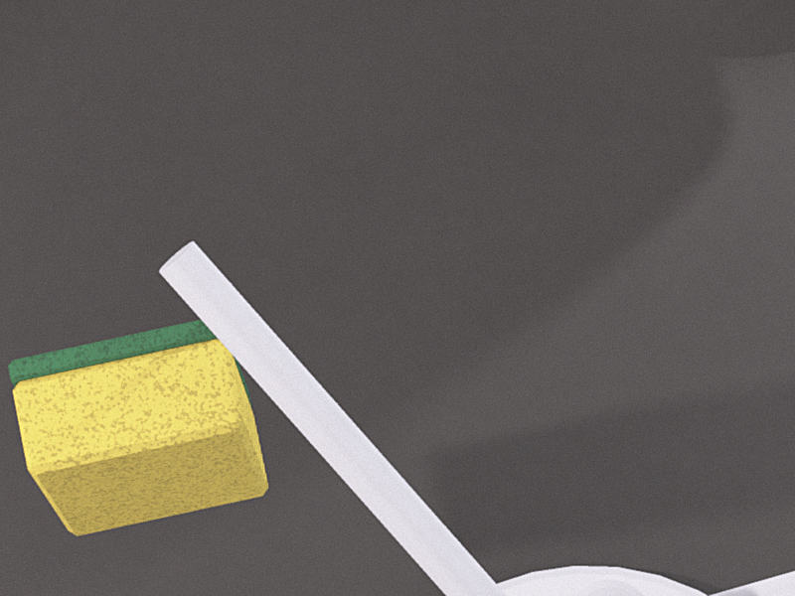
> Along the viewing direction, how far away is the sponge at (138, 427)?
38.7 inches
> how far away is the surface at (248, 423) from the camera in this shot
40.0 inches
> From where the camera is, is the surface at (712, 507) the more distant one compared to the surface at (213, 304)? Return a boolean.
true
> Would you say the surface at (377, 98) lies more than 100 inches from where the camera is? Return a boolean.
false
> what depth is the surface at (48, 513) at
46.9 inches
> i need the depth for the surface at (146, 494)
40.7 inches
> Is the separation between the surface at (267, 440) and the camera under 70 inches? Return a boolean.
true
